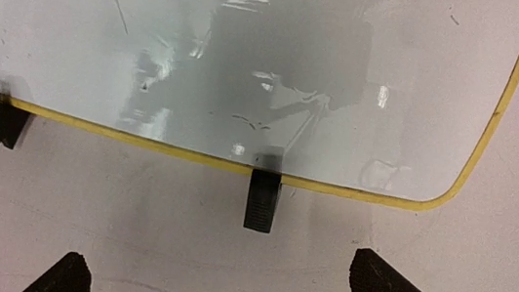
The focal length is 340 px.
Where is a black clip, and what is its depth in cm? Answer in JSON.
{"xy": [5, 120], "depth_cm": 16.6}
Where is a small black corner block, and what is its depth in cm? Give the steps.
Pixel: (264, 187)
Endpoints: (247, 198), (276, 204)
Size in pixels = √((276 − 247)² + (204 − 198)²) = 30 px
Physical size ≈ 1.4 cm
Depth = focal length × physical size / size in pixels = 340 × 1.4 / 30 = 15.9 cm
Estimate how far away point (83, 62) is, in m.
0.15
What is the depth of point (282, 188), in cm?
17.6
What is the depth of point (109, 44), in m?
0.14
